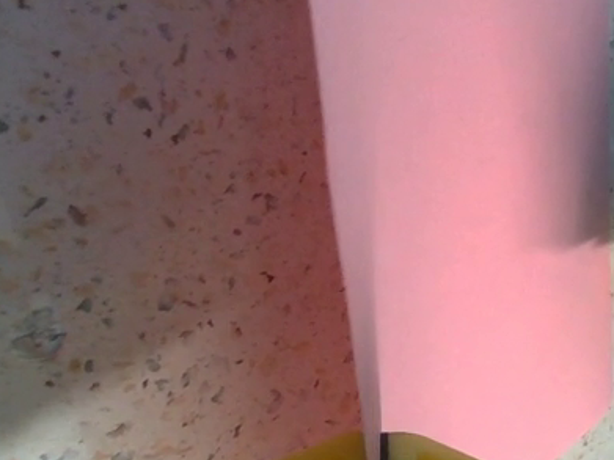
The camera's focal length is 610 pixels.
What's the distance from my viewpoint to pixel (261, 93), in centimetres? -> 11.9 cm
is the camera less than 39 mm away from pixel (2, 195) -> no
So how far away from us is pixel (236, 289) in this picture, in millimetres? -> 122 mm
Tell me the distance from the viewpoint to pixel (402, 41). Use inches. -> 5.5 in
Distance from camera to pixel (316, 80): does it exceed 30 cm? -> no
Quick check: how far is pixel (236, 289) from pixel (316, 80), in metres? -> 0.045 m
